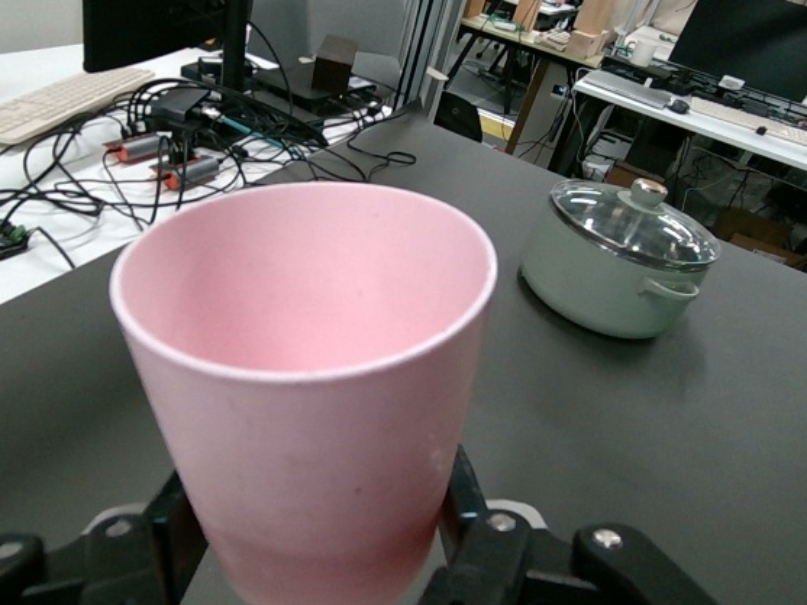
Input: I need to know which of the pot and the pink cup is farther from the camera.
Output: The pot.
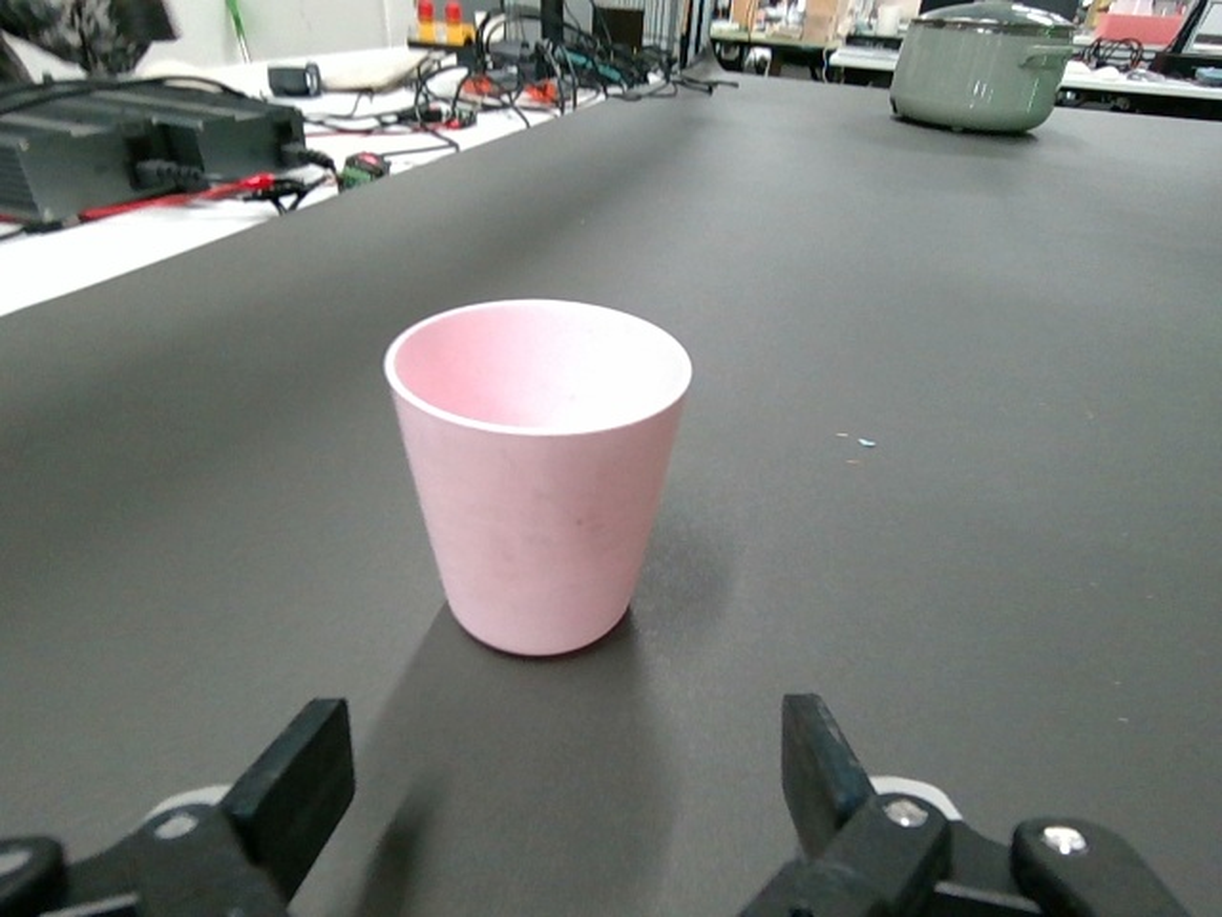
Input: I need to know which of the pot and the pink cup is farther from the camera.
Output: The pot.
